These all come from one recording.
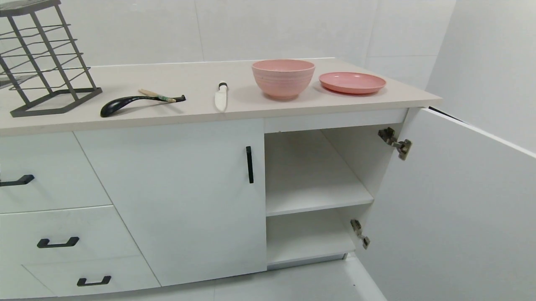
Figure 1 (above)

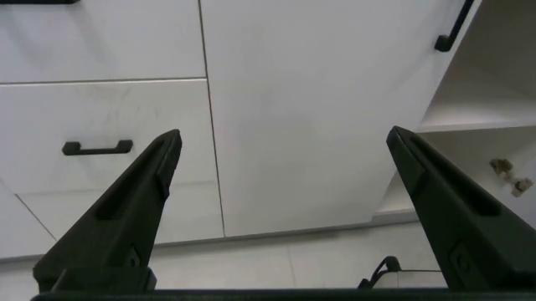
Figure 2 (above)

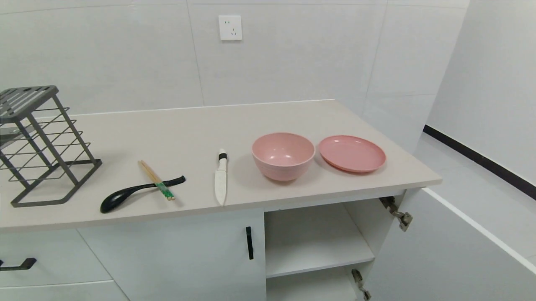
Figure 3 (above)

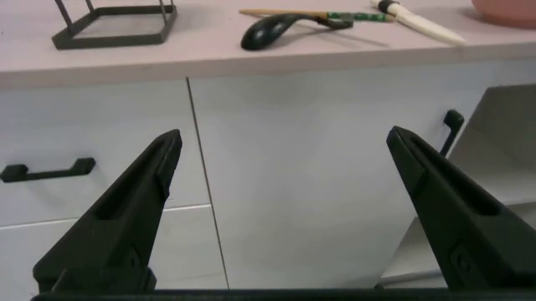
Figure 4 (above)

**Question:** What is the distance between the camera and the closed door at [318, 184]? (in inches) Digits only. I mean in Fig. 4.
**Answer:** 16.7

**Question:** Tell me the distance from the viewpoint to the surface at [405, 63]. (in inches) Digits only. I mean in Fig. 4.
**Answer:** 11.8

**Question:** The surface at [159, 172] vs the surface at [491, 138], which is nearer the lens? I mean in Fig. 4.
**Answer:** surface at [159, 172]

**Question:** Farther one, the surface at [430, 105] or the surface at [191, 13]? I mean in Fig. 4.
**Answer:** surface at [191, 13]

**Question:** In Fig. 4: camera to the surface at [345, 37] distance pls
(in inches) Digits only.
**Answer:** 12.5

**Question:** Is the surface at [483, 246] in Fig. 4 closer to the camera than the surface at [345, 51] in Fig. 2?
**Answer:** Yes

